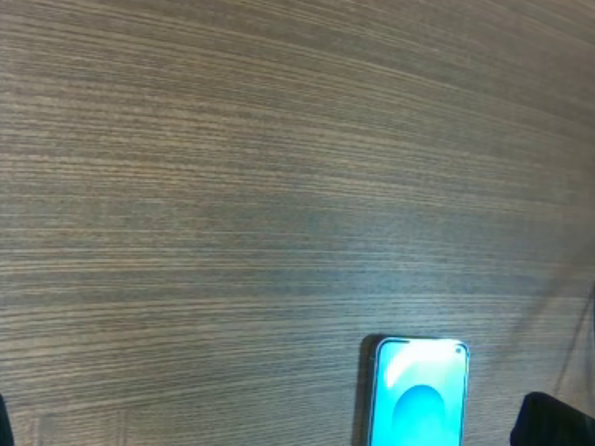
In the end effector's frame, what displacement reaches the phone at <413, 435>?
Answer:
3.4in to the right, 6.5in down, 5.9in forward
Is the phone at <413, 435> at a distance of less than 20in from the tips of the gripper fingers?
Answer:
yep
